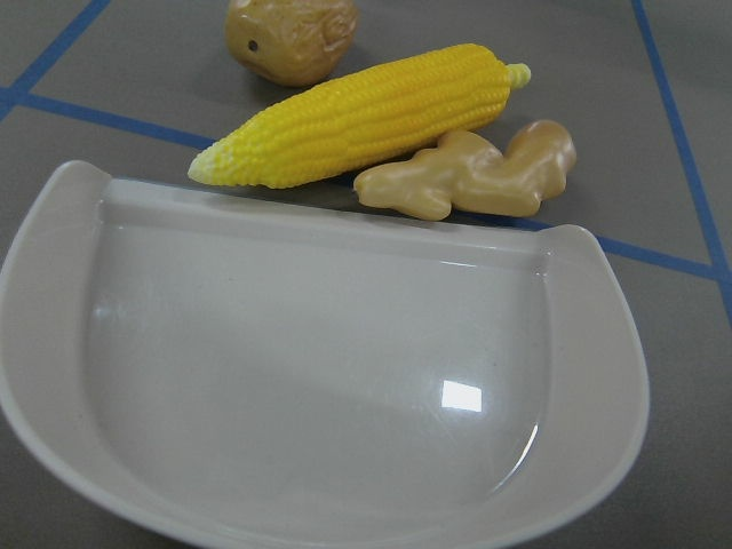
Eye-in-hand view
Query: what is distance between the surface at (488, 252) and the surface at (525, 222)
Tell me briefly.
Result: I'd say 3.9 centimeters.
Query: Please report the distance between the lens and the surface at (538, 29). Tell me briefly.
Result: The camera is 41.7 centimeters from the surface at (538, 29).
Query: Does the surface at (56, 434) lie beyond 9 centimeters of the camera?
Result: Yes.
Query: How far are the surface at (56, 434) and the surface at (467, 319) from each other? Tell me briefly.
Result: The distance is about 16.9 centimeters.
Query: From the viewpoint of this shot, is the surface at (467, 319) under 34 centimeters away?
Result: Yes.
Query: How far into the scene is the surface at (583, 184), counting from the camera? Tell me briefly.
Result: The camera is 31.7 centimeters from the surface at (583, 184).
Query: What's the straight distance from the surface at (532, 277) over to the surface at (538, 29)? Tell me briefly.
Result: About 25.2 centimeters apart.
Query: From the viewpoint of this shot, is the surface at (532, 277) under 10 centimeters away?
Result: No.
